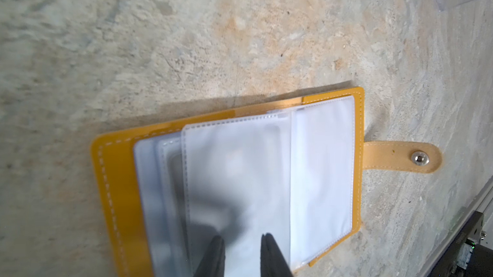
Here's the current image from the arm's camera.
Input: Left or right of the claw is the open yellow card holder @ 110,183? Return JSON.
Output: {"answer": "left"}
